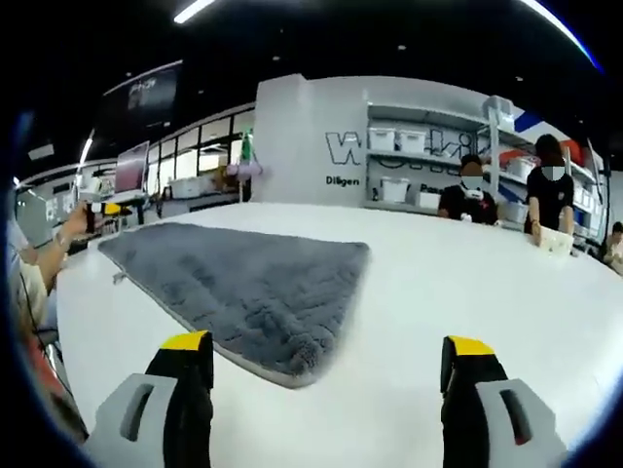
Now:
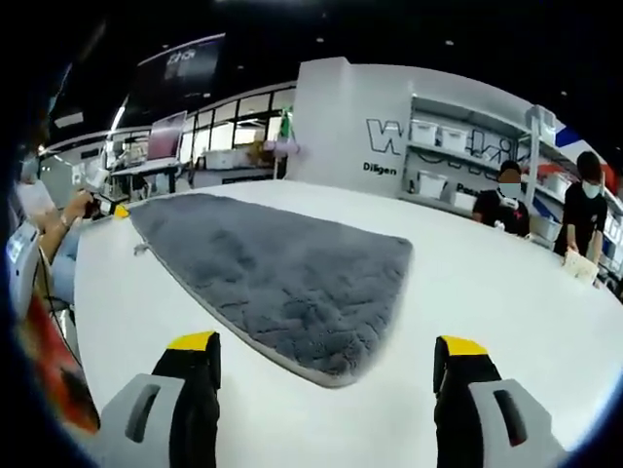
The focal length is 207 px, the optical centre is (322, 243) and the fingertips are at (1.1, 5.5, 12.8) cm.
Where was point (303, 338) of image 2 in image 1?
[266, 343]
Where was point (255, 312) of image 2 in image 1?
[223, 323]
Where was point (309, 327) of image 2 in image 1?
[269, 333]
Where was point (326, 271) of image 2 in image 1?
[284, 281]
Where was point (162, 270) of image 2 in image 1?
[140, 293]
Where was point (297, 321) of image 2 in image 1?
[258, 330]
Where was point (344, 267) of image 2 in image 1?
[300, 276]
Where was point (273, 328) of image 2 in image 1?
[237, 336]
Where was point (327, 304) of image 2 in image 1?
[283, 311]
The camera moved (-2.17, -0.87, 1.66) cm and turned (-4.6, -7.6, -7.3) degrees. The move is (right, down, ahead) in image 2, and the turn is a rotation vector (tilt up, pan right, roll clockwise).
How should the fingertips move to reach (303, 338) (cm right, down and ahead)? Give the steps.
In image 1: (266, 343)
Lens distortion: too large to triangulate
Estimated depth ≈ 14.2 cm
Right of the camera ≈ -1.4 cm
Down from the camera ≈ 7.0 cm
Offset = (right, down, depth) - fingertips = (-1.4, 7.0, 14.2) - (1.1, 5.5, 12.8) = (-2.5, 1.5, 1.4) cm
Between the fingers? maybe
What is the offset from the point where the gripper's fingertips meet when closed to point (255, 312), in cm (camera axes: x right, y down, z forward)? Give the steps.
In image 1: (223, 323)
Lens distortion: too large to triangulate
Estimated depth ≈ 16.2 cm
Right of the camera ≈ -5.7 cm
Down from the camera ≈ 5.8 cm
Offset = (right, down, depth) - fingertips = (-5.7, 5.8, 16.2) - (1.1, 5.5, 12.8) = (-6.8, 0.3, 3.4) cm
Between the fingers? no
